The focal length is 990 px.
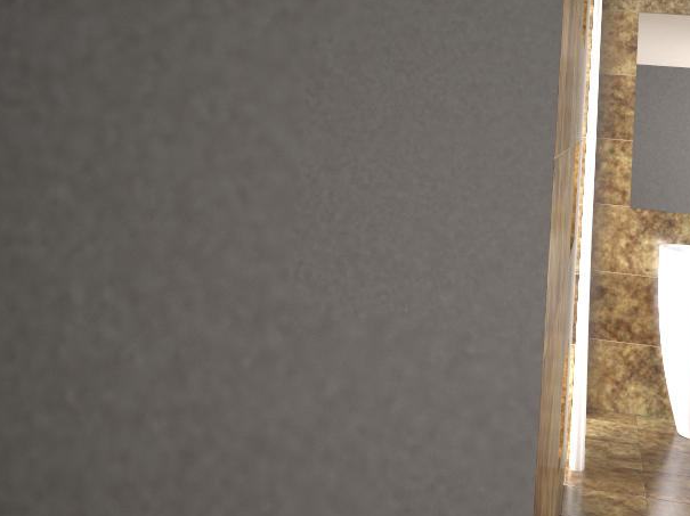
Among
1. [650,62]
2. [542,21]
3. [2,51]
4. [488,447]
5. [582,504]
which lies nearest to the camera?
[542,21]

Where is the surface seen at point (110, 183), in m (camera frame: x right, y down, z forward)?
(-0.46, -0.15, 2.00)

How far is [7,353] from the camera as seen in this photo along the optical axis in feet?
6.87

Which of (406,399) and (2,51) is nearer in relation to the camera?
(406,399)

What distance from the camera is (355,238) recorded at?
6.21ft

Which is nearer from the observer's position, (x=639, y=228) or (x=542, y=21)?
(x=542, y=21)

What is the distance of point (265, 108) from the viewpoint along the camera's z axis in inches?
75.1

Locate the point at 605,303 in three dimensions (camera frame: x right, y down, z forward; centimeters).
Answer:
(141, 24, 555)

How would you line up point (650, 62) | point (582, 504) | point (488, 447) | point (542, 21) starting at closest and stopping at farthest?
point (542, 21) → point (488, 447) → point (582, 504) → point (650, 62)

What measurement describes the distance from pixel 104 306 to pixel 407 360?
598 mm

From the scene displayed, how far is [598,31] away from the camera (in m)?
4.35

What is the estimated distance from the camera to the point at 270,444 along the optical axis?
198cm

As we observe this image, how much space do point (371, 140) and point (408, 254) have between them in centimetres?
22

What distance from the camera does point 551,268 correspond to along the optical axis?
1923 millimetres

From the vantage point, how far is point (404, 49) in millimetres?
1824

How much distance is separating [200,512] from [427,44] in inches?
37.2

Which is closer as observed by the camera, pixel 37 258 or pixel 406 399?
pixel 406 399

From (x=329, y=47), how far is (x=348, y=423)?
0.68m

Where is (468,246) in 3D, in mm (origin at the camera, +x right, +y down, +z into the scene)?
(222, -19, 1841)

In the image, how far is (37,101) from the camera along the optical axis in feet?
6.65

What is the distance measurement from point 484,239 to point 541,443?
401mm

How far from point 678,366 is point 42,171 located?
12.8ft

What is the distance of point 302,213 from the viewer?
1912mm
